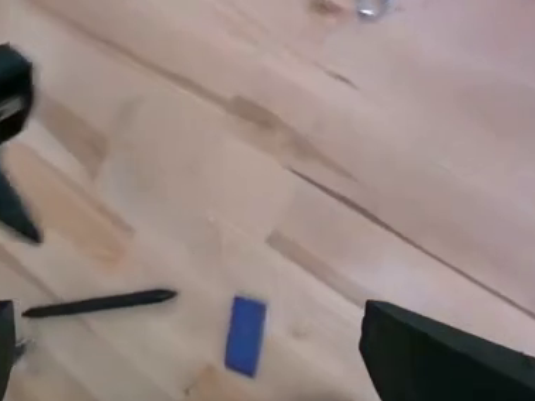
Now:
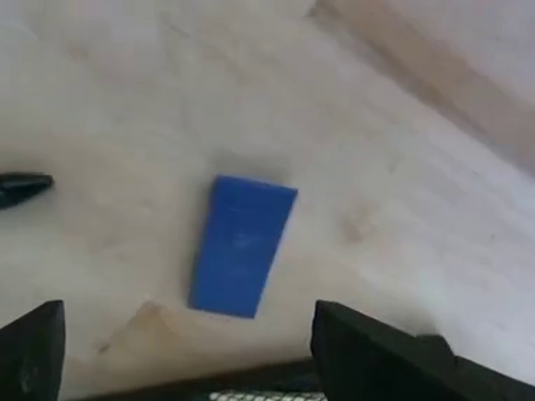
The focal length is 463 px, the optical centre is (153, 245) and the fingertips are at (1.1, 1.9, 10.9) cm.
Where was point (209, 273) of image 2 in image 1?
[233, 347]
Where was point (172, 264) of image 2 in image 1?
[219, 342]
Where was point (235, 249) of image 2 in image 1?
[243, 334]
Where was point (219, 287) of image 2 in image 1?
[238, 355]
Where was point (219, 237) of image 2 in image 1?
[236, 327]
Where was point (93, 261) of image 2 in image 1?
[187, 337]
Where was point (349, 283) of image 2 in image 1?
[298, 362]
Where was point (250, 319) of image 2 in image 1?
[252, 379]
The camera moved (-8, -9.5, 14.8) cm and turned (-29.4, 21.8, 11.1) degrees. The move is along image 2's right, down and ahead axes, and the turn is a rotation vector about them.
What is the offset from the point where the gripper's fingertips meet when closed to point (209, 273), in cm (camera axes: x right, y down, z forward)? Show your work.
In image 1: (233, 347)
Lens distortion: small
With the camera's turn undone = (233, 347) rotated by (29.4, -21.8, -11.1) degrees = (46, 102)
Disparity in y = 102 − 273 = -171 px
Pixels from centre = 102 − 245 = -143 px
Depth = (focal length × move down − pixels from centre × move ahead) ÷ disparity = (463 × (-9.5) − (-143) × 14.8) ÷ (-171) = (-4398.5 − (-2116.4)) ÷ (-171) = -2282.1 ÷ (-171) = 13.3 cm
Right of the camera = (x − centre x) × depth ÷ focal length = (209 − 153) × 13.3 ÷ 463 = 1.6 cm
Down from the camera = (y − centre y) × depth ÷ focal length = (273 − 245) × 13.3 ÷ 463 = 0.8 cm
From the fingertips = (right, down, depth) − fingertips = (1.6, 0.8, 13.3) − (1.1, 1.9, 10.9) = (0.5, -1.1, 2.4) cm
Between the fingers? no
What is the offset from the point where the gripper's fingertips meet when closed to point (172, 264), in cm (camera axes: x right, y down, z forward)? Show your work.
In image 1: (219, 342)
Lens distortion: small
With the camera's turn undone = (219, 342) rotated by (29.4, -21.8, -11.1) degrees = (30, 99)
Disparity in y = 99 − 264 = -165 px
Pixels from centre = 99 − 245 = -146 px
Depth = (focal length × move down − pixels from centre × move ahead) ÷ disparity = (463 × (-9.5) − (-146) × 14.8) ÷ (-165) = (-4398.5 − (-2160.8)) ÷ (-165) = -2237.7 ÷ (-165) = 13.6 cm
Right of the camera = (x − centre x) × depth ÷ focal length = (172 − 153) × 13.6 ÷ 463 = 0.6 cm
Down from the camera = (y − centre y) × depth ÷ focal length = (264 − 245) × 13.6 ÷ 463 = 0.6 cm
From the fingertips = (right, down, depth) − fingertips = (0.6, 0.6, 13.6) − (1.1, 1.9, 10.9) = (-0.5, -1.3, 2.7) cm
Between the fingers? no
